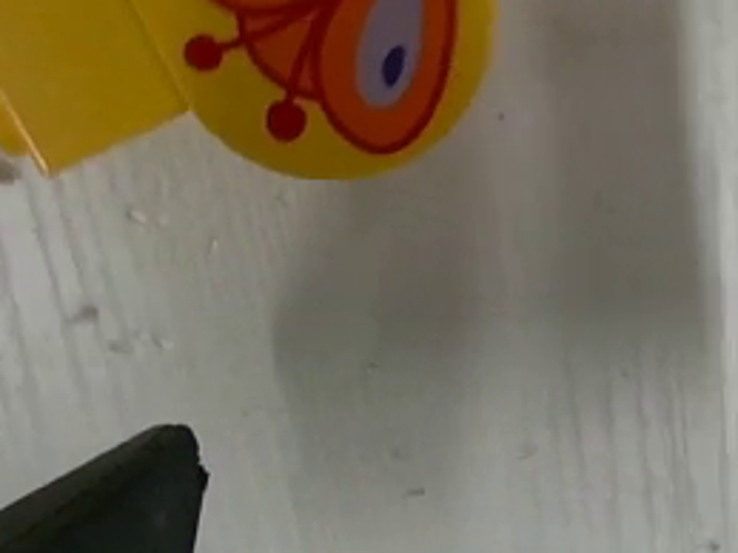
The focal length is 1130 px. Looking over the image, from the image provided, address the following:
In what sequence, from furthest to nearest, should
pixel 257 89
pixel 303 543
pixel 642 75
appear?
pixel 303 543 > pixel 642 75 > pixel 257 89

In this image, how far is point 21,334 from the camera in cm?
17.7

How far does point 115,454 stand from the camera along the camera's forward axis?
136mm

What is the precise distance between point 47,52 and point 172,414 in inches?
2.63

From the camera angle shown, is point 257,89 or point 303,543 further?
point 303,543

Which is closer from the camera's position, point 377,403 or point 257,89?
point 257,89

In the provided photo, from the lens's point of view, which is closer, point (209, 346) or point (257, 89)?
point (257, 89)

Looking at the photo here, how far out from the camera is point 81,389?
179 mm

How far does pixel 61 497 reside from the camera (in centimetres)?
12.0

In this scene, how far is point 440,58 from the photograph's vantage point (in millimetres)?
129

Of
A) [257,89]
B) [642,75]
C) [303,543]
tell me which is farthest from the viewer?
[303,543]

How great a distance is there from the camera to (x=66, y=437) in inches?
7.15

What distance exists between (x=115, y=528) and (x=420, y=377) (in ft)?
0.209

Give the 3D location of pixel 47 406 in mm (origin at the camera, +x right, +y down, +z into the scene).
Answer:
(-49, 20, 180)

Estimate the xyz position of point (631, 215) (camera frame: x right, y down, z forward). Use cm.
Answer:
(3.9, -0.9, 16.5)

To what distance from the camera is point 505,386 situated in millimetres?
175

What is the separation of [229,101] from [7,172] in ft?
0.171

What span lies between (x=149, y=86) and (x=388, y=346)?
5.9 centimetres

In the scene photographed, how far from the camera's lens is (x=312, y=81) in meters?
0.130

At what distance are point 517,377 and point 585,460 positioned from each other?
0.018 m

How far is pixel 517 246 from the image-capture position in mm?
168

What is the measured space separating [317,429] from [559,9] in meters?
0.074

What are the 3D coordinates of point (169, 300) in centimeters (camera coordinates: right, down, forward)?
(-2.9, 0.4, 17.4)
